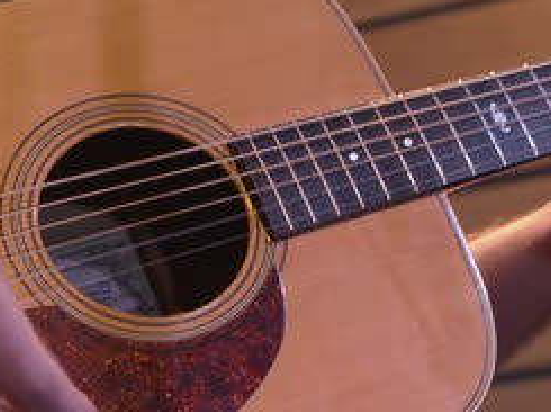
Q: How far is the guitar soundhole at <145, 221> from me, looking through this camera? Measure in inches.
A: 31.7 inches
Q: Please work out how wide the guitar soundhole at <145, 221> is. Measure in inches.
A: 3.8 inches
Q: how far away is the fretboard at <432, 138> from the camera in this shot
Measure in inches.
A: 34.0 inches
